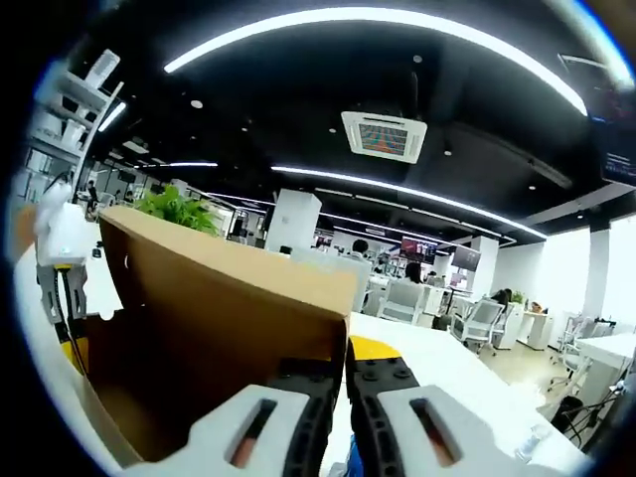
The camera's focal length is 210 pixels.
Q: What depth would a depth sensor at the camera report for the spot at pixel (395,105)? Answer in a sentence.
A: The camera is 1.88 meters from the spot at pixel (395,105).
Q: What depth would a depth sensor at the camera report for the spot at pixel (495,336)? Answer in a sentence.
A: The camera is 2.59 meters from the spot at pixel (495,336).
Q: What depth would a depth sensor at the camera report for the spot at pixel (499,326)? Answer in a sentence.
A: The camera is 2.45 meters from the spot at pixel (499,326).
